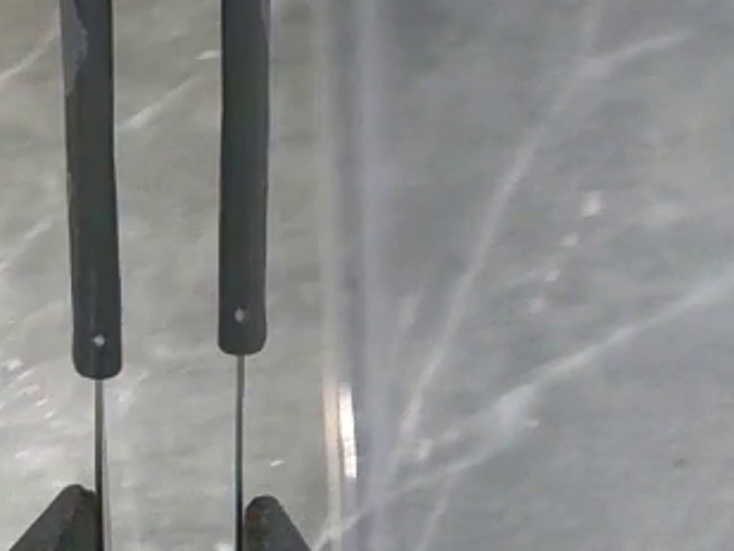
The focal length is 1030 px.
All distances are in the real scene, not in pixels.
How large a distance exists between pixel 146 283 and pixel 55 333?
29mm

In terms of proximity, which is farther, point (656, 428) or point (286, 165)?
point (656, 428)

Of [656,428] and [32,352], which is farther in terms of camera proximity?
[656,428]

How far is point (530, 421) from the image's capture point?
0.304 metres

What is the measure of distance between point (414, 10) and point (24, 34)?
9.8cm

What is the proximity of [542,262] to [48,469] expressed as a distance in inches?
5.97

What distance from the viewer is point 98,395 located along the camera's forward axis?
283 mm

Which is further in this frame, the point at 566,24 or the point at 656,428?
the point at 656,428

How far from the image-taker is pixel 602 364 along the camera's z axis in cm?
30.2

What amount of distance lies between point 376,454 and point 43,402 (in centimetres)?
9.7

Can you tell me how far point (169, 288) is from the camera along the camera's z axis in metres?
0.279

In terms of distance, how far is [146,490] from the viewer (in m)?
0.292

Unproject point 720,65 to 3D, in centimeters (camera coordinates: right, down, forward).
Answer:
(8.9, -5.3, 28.6)

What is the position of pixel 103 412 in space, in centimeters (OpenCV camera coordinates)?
(-7.5, 3.9, 28.4)

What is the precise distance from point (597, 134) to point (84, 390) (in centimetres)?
15.5

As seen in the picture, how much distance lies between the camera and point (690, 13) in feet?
0.923

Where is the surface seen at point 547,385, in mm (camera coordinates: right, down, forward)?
(50, 32, 302)

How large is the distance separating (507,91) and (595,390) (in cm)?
8.9

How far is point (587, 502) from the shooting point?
313 mm

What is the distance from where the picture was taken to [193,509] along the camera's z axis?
0.296 meters

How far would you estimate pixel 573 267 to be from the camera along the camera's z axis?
0.964 feet
